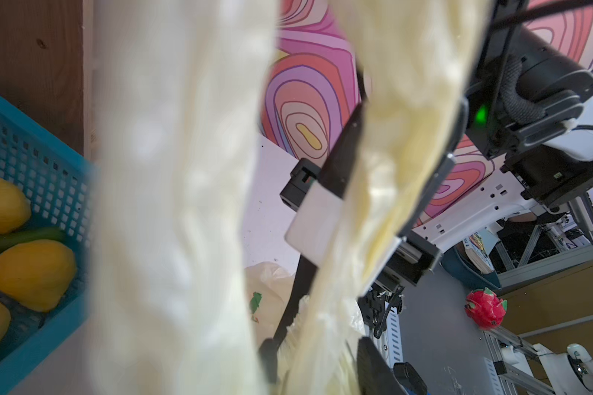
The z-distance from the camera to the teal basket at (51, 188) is 27.0 centimeters.
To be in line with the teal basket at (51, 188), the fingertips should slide 28.6 centimeters to the left.
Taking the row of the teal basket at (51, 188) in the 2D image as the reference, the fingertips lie below it.
